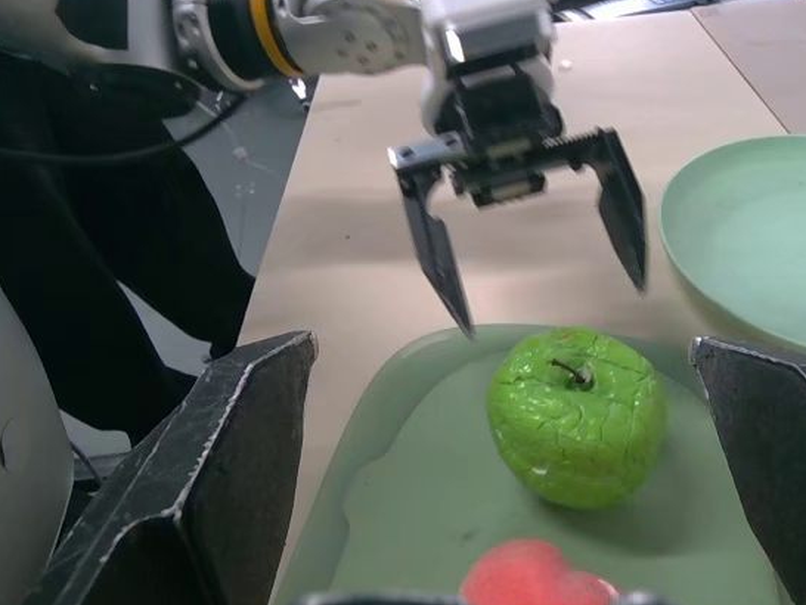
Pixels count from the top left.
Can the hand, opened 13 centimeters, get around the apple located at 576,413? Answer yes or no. yes
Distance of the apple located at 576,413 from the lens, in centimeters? 22 centimeters
